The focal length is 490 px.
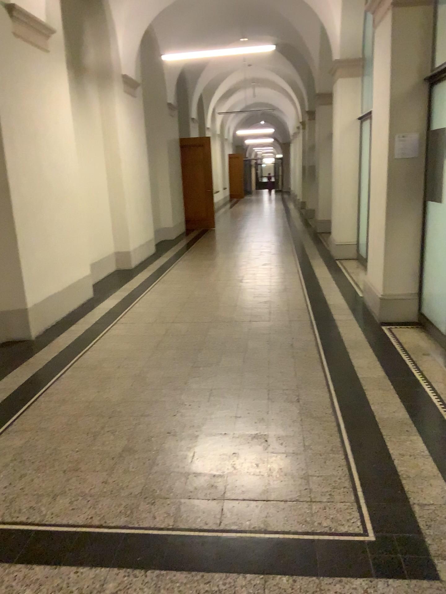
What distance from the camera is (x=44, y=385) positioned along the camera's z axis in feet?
12.1

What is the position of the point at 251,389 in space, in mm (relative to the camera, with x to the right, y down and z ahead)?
(188, 661, 3451)

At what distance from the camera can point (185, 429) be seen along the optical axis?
2949mm

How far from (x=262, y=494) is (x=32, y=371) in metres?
2.40

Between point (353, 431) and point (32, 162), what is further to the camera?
point (32, 162)

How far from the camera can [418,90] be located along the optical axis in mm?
4348

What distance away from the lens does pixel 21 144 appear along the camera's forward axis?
15.0ft

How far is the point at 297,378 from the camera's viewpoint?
361cm

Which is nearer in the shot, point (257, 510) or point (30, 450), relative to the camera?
point (257, 510)

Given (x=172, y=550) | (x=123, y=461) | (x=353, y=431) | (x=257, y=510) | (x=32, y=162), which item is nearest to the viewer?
(x=172, y=550)

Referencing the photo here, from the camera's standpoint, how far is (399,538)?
201cm

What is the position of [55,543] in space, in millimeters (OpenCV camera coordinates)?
(-705, 1039, 2072)

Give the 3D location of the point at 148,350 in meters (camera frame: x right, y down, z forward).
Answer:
(-0.66, 0.48, 4.31)

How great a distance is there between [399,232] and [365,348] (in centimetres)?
124

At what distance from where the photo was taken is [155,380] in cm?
367

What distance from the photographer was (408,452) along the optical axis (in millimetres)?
2605

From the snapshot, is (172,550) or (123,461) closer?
(172,550)

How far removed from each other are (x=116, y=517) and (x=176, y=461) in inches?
19.1

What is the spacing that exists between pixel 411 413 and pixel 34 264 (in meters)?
3.68

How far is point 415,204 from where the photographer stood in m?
4.59

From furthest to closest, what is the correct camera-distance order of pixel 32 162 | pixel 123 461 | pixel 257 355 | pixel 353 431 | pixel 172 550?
pixel 32 162
pixel 257 355
pixel 353 431
pixel 123 461
pixel 172 550

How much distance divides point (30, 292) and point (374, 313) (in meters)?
3.36

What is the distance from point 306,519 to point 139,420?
1.31 meters
